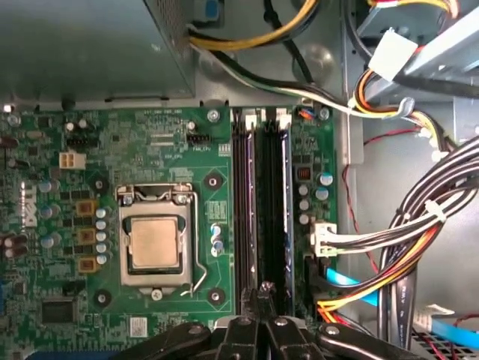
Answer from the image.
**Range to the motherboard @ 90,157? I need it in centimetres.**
19.6 centimetres

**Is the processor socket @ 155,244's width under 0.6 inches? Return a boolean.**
False

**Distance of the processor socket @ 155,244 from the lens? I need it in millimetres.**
190 millimetres

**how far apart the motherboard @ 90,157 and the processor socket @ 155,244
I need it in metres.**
0.073 metres

